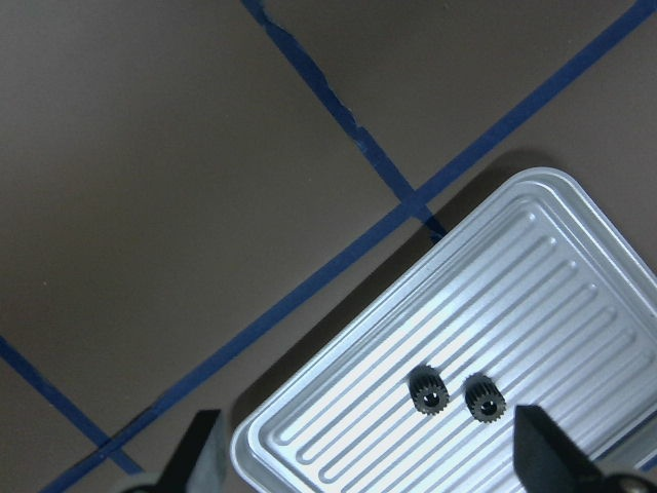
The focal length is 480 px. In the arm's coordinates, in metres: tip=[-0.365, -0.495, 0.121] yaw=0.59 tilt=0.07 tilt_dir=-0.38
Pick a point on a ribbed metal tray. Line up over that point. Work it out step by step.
Ribbed metal tray: pixel (532, 297)
Going straight down, the gripper lands at: (342, 309)
Gap right in the picture ≈ 0.113 m
Gap up in the picture ≈ 0.005 m
Picture right, in the arm's axes = (cos(yaw), sin(yaw)) = (cos(0.59), sin(0.59)) = (0.831, 0.556)
Picture up, in the arm's axes = (-sin(yaw), cos(yaw)) = (-0.556, 0.831)
Move = gap right × picture right + gap up × picture up = 0.113 × (0.831, 0.556) + 0.005 × (-0.556, 0.831) = (0.091, 0.067) m
Goal = tip + move = (-0.365, -0.495) + (0.091, 0.067) = (-0.274, -0.428) m
Length of the move = √(0.091² + 0.067²) = 0.113 m
Lined up before moving (within 0.02 m)? 0.113 ≥ 0.02, so no
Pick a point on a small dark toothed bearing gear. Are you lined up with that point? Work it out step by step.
Small dark toothed bearing gear: pixel (429, 394)
Going straight down, the gripper lands at: (342, 309)
Gap right in the picture ≈ 0.053 m
Gap up in the picture ≈ -0.054 m
Picture right, in the arm's axes = (cos(yaw), sin(yaw)) = (cos(0.59), sin(0.59)) = (0.831, 0.556)
Picture up, in the arm's axes = (-sin(yaw), cos(yaw)) = (-0.556, 0.831)
Move = gap right × picture right + gap up × picture up = 0.053 × (0.831, 0.556) + (-0.054) × (-0.556, 0.831) = (0.074, -0.015) m
Goal = tip + move = (-0.365, -0.495) + (0.074, -0.015) = (-0.291, -0.510) m
Length of the move = √(0.074² + (-0.015)²) = 0.076 m
Lined up (within 0.02 m)? 0.076 ≥ 0.02, so no
